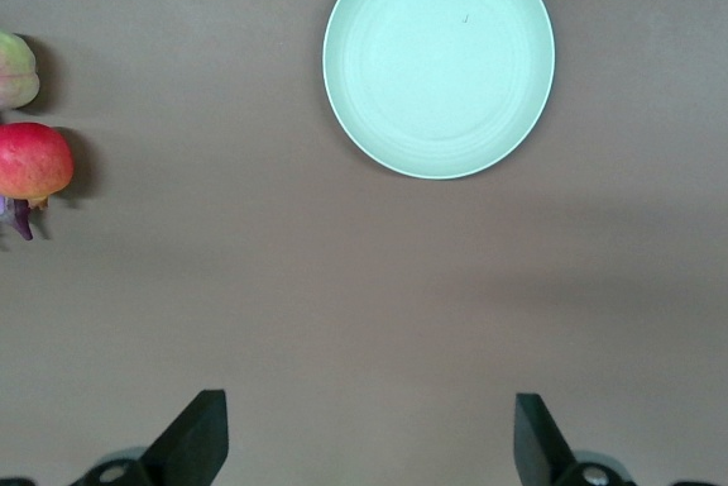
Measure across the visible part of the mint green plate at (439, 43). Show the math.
True span ≈ 22.6 cm
Opposite edges: (324, 57), (554, 57)
Apparent span = 554 − 324 = 230 px
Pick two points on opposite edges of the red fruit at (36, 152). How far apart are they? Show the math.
True span ≈ 8.4 cm
Opposite edges: (36, 123), (36, 205)
Apparent span = 205 − 123 = 82 px
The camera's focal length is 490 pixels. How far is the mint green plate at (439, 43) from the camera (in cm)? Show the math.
Depth = focal length × true span / apparent span = 490 × 22.6 / 230 = 48.1 cm
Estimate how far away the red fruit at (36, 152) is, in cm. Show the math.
Depth = focal length × true span / apparent span = 490 × 8.4 / 82 = 50.2 cm
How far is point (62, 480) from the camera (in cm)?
65.6
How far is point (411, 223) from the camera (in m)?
0.545
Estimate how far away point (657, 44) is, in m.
0.487
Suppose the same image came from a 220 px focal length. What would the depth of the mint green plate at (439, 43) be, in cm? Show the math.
Depth = focal length × true span / apparent span = 220 × 22.6 / 230 = 21.6 cm
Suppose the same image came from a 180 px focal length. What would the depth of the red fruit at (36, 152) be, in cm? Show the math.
Depth = focal length × true span / apparent span = 180 × 8.4 / 82 = 18.4 cm
